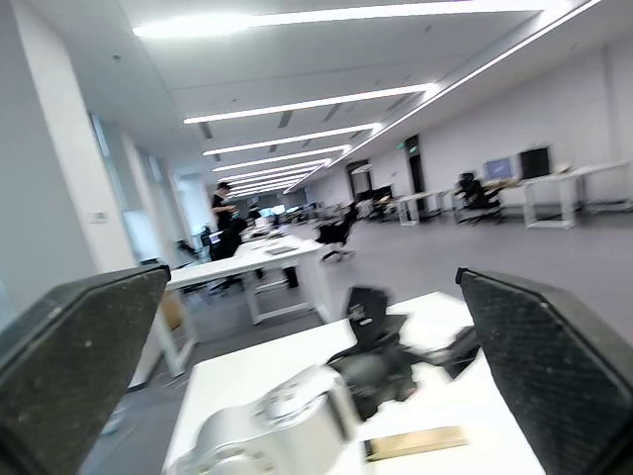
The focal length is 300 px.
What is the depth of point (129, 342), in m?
0.08
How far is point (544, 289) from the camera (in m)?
0.07
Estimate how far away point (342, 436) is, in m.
0.24
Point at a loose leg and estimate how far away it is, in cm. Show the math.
Location: (416, 442)
Edges: (366, 451), (466, 434)
Size in pixels = sqrt((466 - 366)^2 + (451 - 434)^2) = 101 px
Actual size ≈ 13.8 cm
Depth = focal length * actual size / size in pixels = 300 * 13.8 / 101 = 41.0 cm
